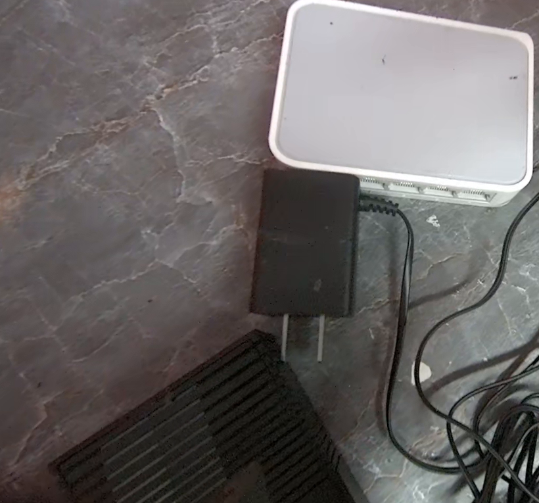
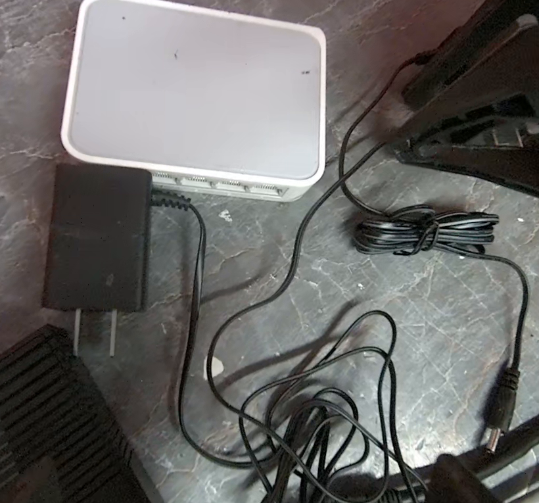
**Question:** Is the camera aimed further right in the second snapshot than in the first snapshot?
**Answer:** yes

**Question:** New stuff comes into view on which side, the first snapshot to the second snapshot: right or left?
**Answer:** right

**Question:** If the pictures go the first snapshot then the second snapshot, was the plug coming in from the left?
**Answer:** no

